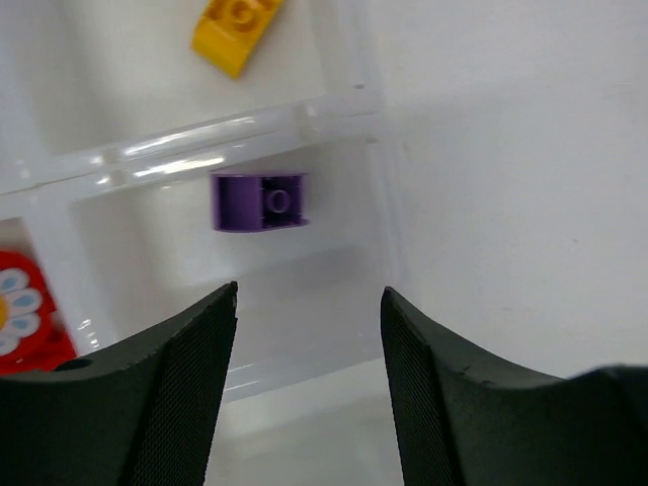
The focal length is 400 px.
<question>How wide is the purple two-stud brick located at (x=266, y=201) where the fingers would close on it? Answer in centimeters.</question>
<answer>Roughly 3.0 centimeters.</answer>
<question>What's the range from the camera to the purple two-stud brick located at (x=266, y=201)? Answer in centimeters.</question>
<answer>Roughly 22.4 centimeters.</answer>
